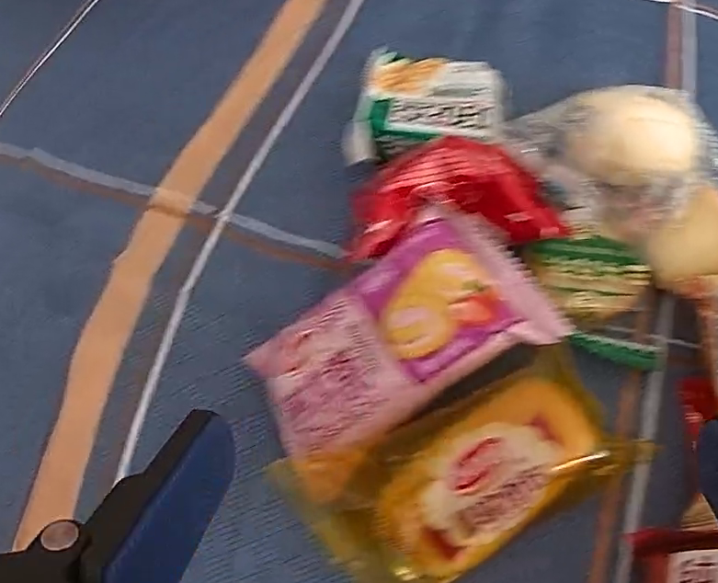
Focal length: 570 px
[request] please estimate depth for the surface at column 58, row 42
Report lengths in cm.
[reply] Maybe 36.2cm.
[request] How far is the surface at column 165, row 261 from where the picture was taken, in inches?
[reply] It's 10.0in away.
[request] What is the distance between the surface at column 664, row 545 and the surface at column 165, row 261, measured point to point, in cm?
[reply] The distance is about 23.4cm.
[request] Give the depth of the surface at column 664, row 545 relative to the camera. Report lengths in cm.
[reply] That's 15.0cm.
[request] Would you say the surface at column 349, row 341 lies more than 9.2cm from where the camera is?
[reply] Yes.
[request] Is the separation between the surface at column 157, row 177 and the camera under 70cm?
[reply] Yes.
